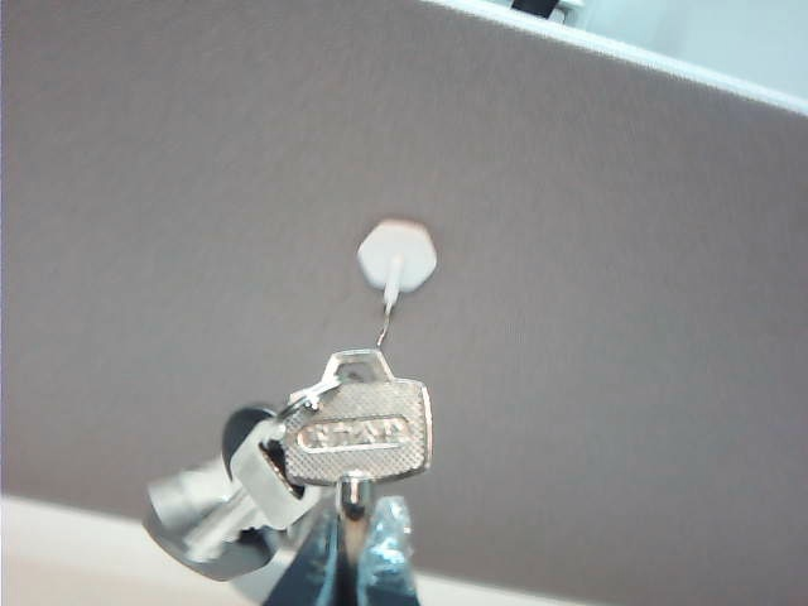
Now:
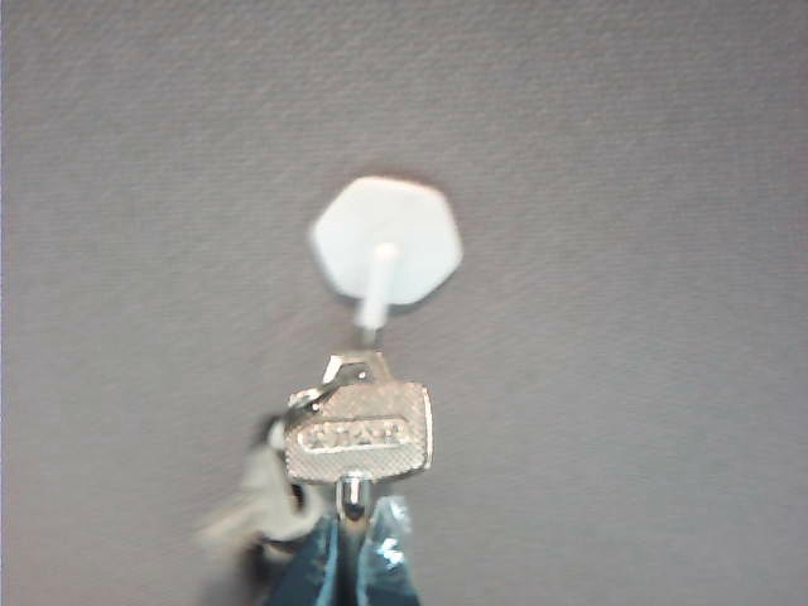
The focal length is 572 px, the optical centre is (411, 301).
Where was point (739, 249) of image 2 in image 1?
[583, 256]
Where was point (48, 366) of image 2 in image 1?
[205, 330]
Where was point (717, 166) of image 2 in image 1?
[563, 214]
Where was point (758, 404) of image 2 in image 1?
[615, 345]
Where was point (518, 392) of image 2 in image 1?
[475, 340]
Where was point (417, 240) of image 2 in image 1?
[413, 254]
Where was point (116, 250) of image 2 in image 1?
[253, 263]
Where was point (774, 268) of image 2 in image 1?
[604, 265]
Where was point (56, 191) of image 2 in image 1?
[226, 233]
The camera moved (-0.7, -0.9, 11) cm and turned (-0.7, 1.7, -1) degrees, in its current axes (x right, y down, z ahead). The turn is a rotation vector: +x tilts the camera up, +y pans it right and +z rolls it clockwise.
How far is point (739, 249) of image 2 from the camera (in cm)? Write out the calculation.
In image 1: (583, 256)
Lens distortion: small
With the camera's turn undone = (583, 256) rotated by (0.7, -1.7, 1) degrees = (566, 252)
Parallax in x = 566 - 739 = -173 px
Pixels from centre = 566 - 411 = 155 px
Depth = (focal length × move right - pixels from centre × move ahead) / parallax = (572 × (-0.7) - 155 × 11) / (-173) = (-400.4 - 1705) / (-173) = -2105.4 / (-173) = 12.2 cm
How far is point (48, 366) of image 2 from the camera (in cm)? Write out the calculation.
In image 1: (205, 330)
Lens distortion: small
With the camera's turn undone = (205, 330) rotated by (0.7, -1.7, 1) degrees = (185, 319)
Parallax in x = 185 - 48 = 137 px
Pixels from centre = 185 - 411 = -226 px
Depth = (focal length × move right - pixels from centre × move ahead) / parallax = (572 × (-0.7) - (-226) × 11) / 137 = (-400.4 - (-2486)) / 137 = 2085.6 / 137 = 15.2 cm
